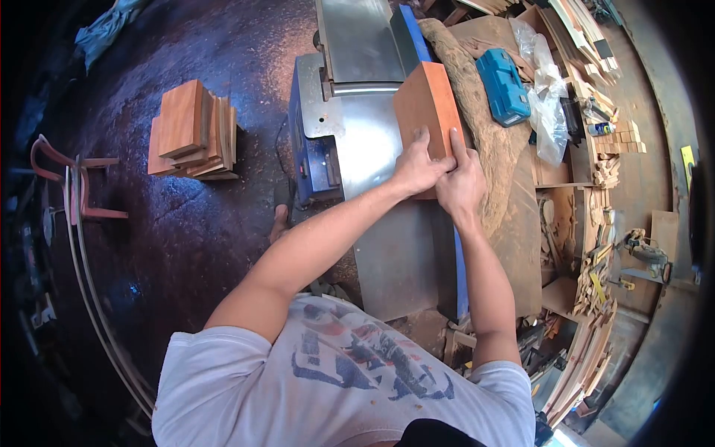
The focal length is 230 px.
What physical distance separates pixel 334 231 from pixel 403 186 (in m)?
0.122

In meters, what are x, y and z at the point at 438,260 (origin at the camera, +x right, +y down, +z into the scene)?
(0.213, 0.110, 0.574)

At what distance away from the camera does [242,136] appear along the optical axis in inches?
45.69

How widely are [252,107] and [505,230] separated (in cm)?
179.8

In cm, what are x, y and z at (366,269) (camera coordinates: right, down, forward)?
(2.0, 12.0, 54.0)

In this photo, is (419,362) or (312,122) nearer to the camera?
(419,362)

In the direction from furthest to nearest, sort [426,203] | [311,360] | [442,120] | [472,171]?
[426,203] > [442,120] > [472,171] > [311,360]

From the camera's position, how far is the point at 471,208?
0.337 m

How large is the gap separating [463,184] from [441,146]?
88mm

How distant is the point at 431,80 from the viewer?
0.355 m

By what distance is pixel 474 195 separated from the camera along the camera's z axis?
0.336m

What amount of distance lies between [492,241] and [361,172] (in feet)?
4.294

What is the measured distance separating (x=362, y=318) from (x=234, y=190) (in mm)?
1120

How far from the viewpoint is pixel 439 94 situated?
35.9 cm

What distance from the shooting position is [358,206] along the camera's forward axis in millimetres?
322

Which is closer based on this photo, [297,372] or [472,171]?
[297,372]

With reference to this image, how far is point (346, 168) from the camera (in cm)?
51.3

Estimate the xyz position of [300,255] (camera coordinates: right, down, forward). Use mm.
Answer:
(-75, 47, 290)

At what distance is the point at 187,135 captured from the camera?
1.864ft

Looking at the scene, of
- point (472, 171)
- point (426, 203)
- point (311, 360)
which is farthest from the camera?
point (426, 203)

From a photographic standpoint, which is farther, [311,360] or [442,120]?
[442,120]

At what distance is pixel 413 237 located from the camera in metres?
0.561

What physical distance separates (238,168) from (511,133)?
1651mm
